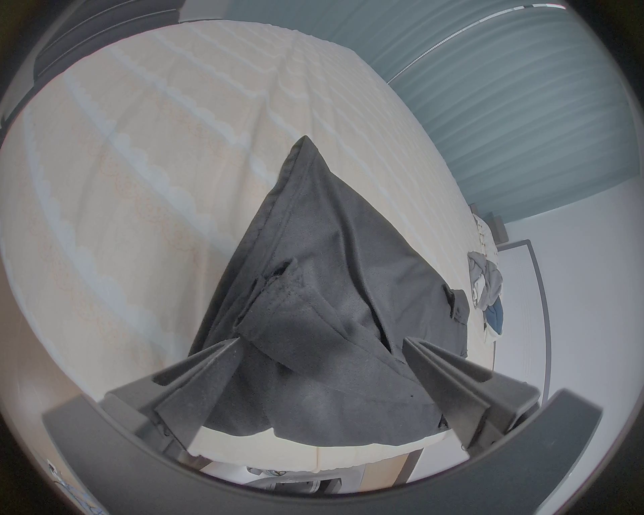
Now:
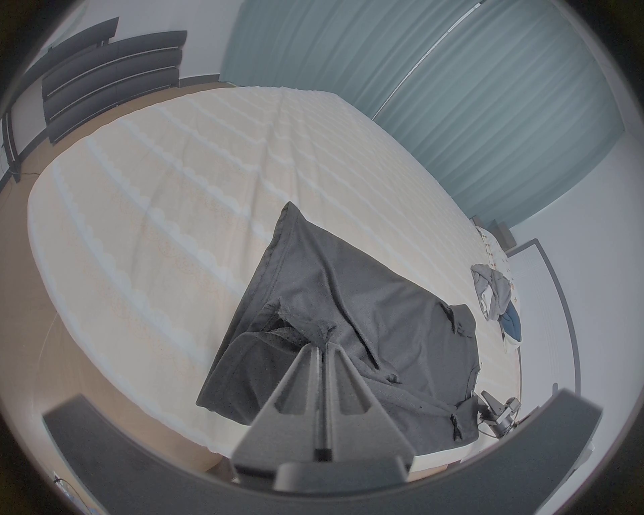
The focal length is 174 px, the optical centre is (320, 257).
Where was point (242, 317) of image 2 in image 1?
[229, 290]
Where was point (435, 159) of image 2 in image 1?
[445, 139]
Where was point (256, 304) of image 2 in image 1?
[251, 271]
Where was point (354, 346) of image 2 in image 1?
[369, 329]
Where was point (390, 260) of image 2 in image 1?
[405, 232]
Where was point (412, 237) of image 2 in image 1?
[424, 211]
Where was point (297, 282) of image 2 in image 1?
[307, 243]
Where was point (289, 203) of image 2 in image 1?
[304, 138]
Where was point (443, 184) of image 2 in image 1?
[448, 166]
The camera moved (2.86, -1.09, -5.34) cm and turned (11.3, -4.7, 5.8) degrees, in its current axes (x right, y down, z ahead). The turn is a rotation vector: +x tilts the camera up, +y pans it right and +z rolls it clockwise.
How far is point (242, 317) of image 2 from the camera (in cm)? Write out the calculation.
Same point in image 1: (229, 290)
Lens distortion: too large to triangulate
Depth by eye ≈ 15.7 cm
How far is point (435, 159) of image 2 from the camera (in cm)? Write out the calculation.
Same point in image 1: (445, 139)
Lens distortion: too large to triangulate
Depth by eye ≈ 117.8 cm
